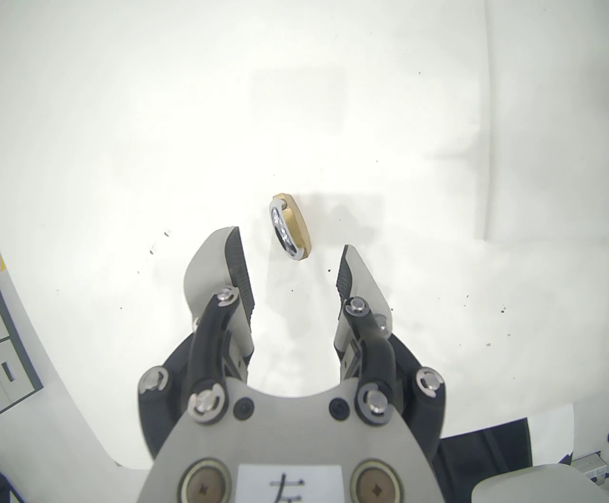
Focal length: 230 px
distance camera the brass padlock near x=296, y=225 15.0cm
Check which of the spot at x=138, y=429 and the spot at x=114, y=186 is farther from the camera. the spot at x=138, y=429
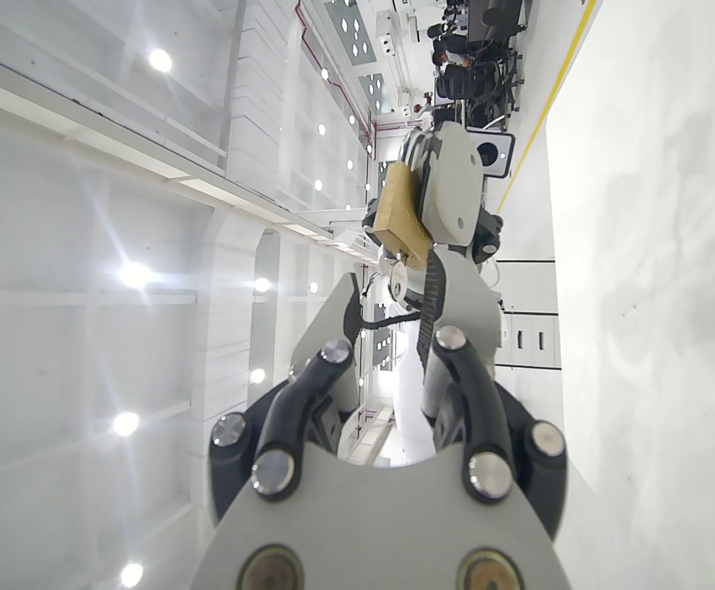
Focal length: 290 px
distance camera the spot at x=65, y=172 265.2cm
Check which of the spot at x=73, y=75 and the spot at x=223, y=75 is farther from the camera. the spot at x=223, y=75
